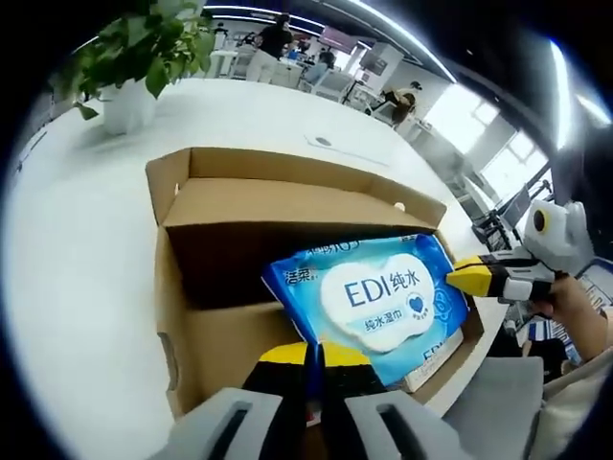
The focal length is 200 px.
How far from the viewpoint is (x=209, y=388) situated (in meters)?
0.12

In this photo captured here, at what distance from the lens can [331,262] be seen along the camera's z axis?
0.14m

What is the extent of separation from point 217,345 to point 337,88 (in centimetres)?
289.0

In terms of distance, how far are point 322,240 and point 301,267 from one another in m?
0.04

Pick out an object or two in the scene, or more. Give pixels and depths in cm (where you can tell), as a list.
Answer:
- open box (192, 316): 14.2 cm
- potted plant (144, 57)
- white table (67, 287)
- blue wipes pack (369, 302): 13.0 cm

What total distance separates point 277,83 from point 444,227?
279.7 centimetres

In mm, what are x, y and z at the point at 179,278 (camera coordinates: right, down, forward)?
(-96, 20, 118)

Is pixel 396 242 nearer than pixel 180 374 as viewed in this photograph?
No

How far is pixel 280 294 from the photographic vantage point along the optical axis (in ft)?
0.40

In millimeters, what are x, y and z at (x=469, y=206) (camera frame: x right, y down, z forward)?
(1827, -513, 1848)

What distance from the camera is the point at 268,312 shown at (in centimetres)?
17.9

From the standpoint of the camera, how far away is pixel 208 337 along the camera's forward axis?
143mm

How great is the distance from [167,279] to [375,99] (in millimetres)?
3879

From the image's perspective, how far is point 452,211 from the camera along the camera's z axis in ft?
1.99

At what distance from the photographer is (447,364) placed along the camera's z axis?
143mm

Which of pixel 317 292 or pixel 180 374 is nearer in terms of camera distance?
pixel 180 374

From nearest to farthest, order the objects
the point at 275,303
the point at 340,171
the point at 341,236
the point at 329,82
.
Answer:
1. the point at 341,236
2. the point at 275,303
3. the point at 340,171
4. the point at 329,82

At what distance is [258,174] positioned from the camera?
0.807 feet
